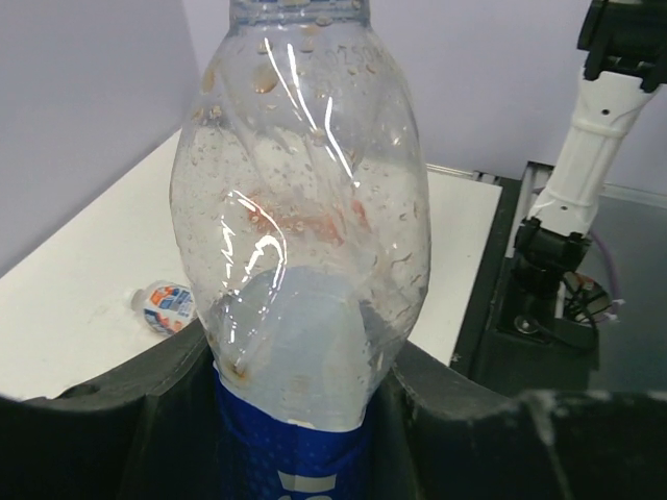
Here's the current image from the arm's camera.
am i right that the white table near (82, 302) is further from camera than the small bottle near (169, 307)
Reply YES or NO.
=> YES
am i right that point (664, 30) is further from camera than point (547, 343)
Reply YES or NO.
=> NO
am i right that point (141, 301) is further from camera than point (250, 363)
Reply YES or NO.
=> YES
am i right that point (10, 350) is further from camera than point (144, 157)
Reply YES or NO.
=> NO
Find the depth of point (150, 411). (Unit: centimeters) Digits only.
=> 6.4
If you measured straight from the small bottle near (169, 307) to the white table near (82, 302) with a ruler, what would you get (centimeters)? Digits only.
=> 19.0
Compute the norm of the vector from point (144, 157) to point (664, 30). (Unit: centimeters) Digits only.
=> 87.5
